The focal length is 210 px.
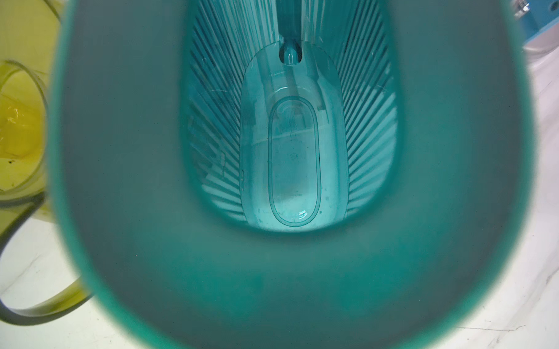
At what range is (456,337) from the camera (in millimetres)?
233

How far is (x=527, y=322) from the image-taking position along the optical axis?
235 mm

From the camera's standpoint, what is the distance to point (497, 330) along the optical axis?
0.234m

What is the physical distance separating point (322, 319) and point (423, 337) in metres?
0.024

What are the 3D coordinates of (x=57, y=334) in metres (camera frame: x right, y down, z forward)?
(-0.229, 0.154, 0.225)

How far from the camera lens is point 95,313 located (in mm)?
229

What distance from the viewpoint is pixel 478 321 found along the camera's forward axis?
0.770ft

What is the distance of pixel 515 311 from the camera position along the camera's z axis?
0.237 meters

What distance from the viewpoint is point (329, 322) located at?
1.96 inches

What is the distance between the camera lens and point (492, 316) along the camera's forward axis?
235 millimetres

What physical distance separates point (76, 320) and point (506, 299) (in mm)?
483

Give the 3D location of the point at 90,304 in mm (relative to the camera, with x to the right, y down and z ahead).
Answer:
(-202, 130, 231)

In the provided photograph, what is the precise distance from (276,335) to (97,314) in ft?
0.884

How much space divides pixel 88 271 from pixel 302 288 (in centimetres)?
5.3

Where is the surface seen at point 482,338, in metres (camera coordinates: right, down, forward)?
(0.236, 0.178, 0.233)

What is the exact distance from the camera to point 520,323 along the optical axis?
23.5 cm
